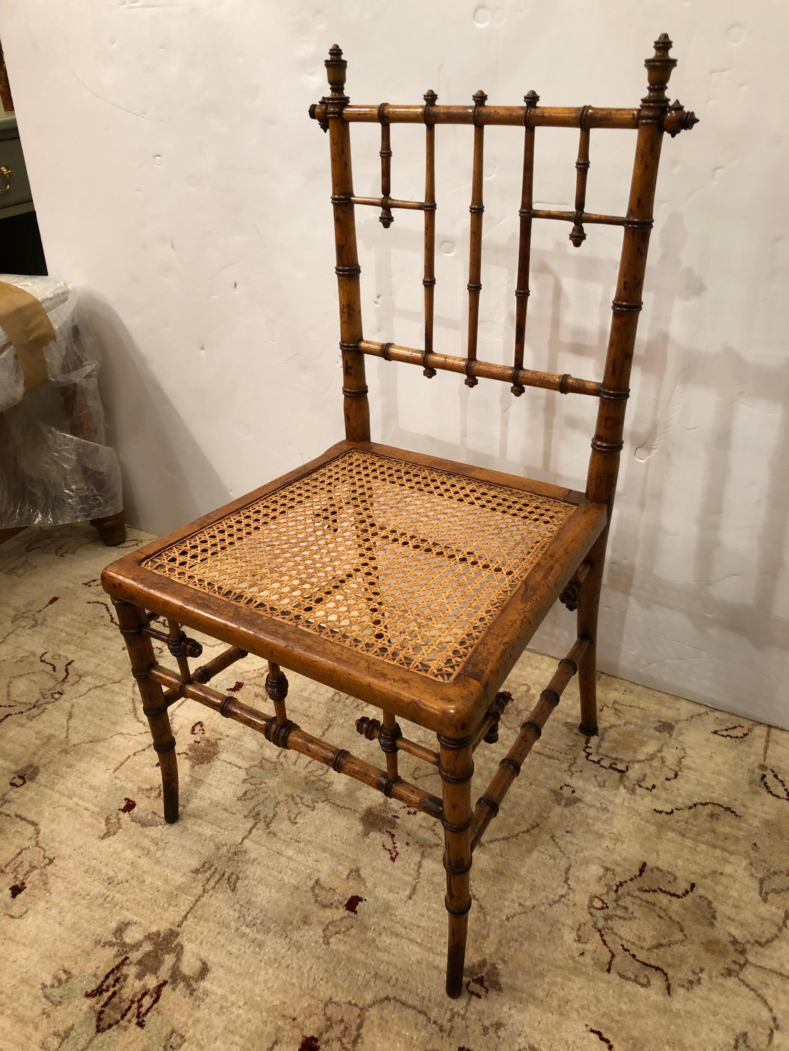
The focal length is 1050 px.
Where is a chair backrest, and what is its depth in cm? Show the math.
Position in the image: (527, 121)
Edge pixels: (335, 45), (612, 499)
Apparent span = sqrt((612 - 335)^2 + (499 - 45)^2) = 532 px
Real span: about 52.4 cm
Distance from the camera = focal length * real span / apparent span = 1050 * 52.4 / 532 = 103.4 cm
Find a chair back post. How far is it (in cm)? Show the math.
Position in the image: (628, 281)
Edge pixels: (599, 499), (666, 37)
Apparent span = sqrt((666 - 599)^2 + (499 - 37)^2) = 467 px
Real span: about 43.8 cm
Distance from the camera = focal length * real span / apparent span = 1050 * 43.8 / 467 = 98.5 cm
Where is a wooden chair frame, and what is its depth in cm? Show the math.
Position in the image: (529, 600)
Edge pixels: (448, 990), (662, 41)
Apparent span = sqrt((662 - 448)^2 + (990 - 41)^2) = 973 px
Real span: about 92.3 cm
Distance from the camera = focal length * real span / apparent span = 1050 * 92.3 / 973 = 99.6 cm
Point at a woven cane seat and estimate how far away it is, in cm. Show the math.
Position in the image: (376, 556)
Edge pixels: (145, 559), (543, 553)
Apparent span = sqrt((543 - 145)^2 + (559 - 553)^2) = 398 px
Real span: about 38.5 cm
Distance from the camera = focal length * real span / apparent span = 1050 * 38.5 / 398 = 101.6 cm
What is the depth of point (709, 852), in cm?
112.8
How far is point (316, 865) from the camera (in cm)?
112.9
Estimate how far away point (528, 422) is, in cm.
126.0
